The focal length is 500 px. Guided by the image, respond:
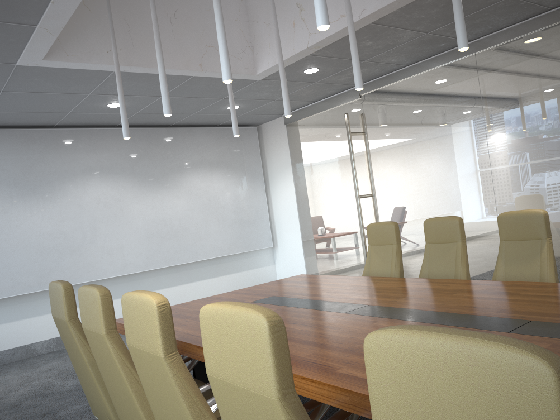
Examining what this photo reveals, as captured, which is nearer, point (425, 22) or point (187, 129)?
point (425, 22)

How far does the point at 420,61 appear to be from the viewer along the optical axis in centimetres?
697

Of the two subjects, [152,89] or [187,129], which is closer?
[152,89]

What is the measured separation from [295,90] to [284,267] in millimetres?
3876

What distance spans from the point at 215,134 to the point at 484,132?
5.00 metres

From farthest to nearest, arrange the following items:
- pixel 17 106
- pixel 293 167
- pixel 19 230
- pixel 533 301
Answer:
pixel 293 167 → pixel 19 230 → pixel 17 106 → pixel 533 301

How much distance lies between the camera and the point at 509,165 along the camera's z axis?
617 centimetres

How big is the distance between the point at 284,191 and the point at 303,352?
7224 mm

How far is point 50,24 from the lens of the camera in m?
4.13

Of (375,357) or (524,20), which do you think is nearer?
(375,357)

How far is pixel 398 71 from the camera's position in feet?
24.0

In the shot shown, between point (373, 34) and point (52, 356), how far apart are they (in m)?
6.31

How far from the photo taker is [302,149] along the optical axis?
9235 millimetres

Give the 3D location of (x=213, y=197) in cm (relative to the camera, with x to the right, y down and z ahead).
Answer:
(-126, -23, 937)

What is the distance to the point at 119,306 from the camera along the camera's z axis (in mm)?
8343

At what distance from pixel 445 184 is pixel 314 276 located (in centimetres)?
255

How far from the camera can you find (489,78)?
246 inches

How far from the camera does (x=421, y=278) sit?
14.9 feet

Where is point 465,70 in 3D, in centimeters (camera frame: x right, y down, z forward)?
(243, -182, 649)

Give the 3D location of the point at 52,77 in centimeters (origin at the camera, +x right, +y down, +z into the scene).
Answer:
(-254, -148, 553)

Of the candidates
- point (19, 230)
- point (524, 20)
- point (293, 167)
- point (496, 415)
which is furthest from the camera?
point (293, 167)

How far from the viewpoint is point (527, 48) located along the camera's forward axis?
5.85 meters

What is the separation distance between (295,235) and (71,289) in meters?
6.58
